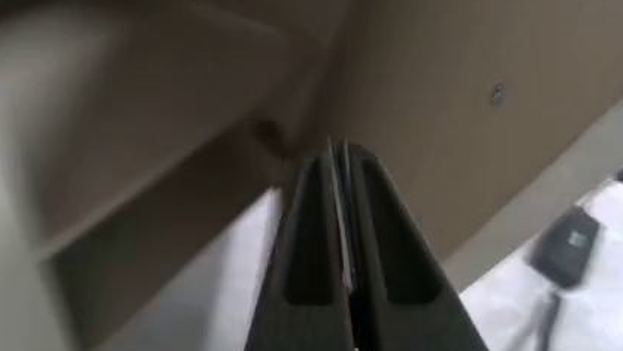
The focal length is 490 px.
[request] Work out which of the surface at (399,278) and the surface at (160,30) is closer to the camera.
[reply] The surface at (399,278)
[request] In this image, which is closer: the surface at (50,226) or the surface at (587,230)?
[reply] The surface at (50,226)
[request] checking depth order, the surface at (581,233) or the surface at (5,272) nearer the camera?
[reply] The surface at (5,272)
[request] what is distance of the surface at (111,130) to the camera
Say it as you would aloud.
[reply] Forty-one centimetres
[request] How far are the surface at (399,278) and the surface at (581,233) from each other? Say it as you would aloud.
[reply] One hundred fourteen centimetres
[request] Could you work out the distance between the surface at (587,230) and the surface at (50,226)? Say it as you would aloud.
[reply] One hundred eight centimetres
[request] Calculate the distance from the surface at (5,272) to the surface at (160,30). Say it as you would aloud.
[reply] Twenty-nine centimetres
